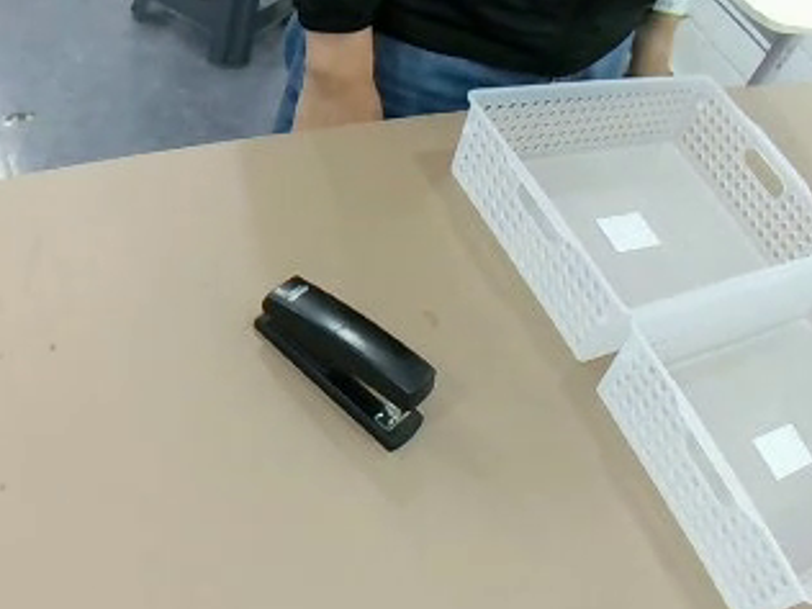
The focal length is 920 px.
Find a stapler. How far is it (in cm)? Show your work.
Location: (345, 363)
Endpoints: (320, 387), (377, 324)
Size in the image = sqrt((377 - 320)**2 + (387 - 324)**2) = 85 px
Actual size ~ 5.3 cm
Distance from the camera = focal length * actual size / size in the image = 920 * 5.3 / 85 = 57.4 cm
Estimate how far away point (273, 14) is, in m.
2.110
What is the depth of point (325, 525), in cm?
52.3
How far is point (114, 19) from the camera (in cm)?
205.1
